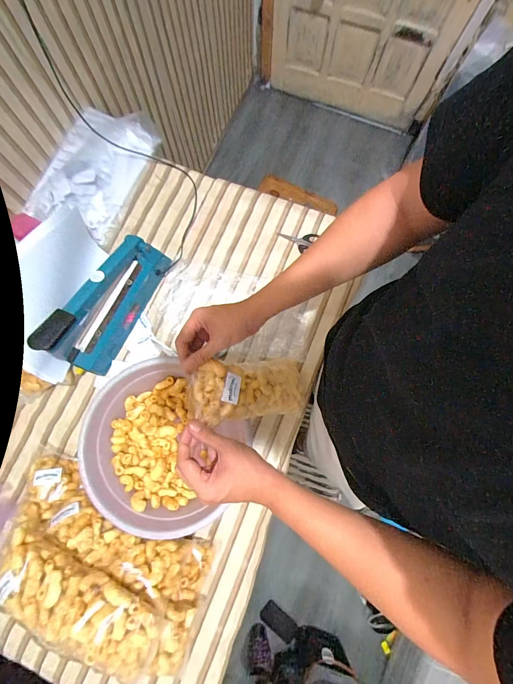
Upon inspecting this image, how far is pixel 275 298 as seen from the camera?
1.511 feet

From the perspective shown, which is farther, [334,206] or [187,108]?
[187,108]

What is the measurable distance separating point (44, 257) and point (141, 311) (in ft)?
0.692

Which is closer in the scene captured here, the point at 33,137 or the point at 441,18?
the point at 33,137

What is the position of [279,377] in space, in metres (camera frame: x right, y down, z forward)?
(0.042, 0.065, 0.562)

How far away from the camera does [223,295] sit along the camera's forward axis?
70.6cm

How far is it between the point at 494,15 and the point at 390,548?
1990mm

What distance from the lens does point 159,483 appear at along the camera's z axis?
1.940ft

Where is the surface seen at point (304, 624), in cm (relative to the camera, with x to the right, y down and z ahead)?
(20.0, 117.8, 127.4)

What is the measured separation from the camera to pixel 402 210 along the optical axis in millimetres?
381

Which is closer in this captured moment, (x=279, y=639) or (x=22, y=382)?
(x=22, y=382)

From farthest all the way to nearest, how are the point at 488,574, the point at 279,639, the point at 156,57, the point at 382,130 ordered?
the point at 382,130
the point at 279,639
the point at 156,57
the point at 488,574

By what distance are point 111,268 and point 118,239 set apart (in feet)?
0.548

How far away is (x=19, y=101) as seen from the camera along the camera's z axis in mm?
651

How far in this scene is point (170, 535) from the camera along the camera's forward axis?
52.5cm

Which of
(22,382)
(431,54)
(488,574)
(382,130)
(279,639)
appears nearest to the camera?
(488,574)

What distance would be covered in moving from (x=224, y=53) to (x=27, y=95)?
1.062m

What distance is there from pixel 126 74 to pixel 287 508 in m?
1.186

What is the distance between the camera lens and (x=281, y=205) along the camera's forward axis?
29.97 inches

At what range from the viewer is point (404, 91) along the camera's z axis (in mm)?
1610

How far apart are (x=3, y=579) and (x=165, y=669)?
0.284 metres

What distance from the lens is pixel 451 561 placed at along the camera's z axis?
12.16 inches

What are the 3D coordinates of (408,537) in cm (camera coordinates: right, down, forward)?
(17.3, 22.2, 34.7)
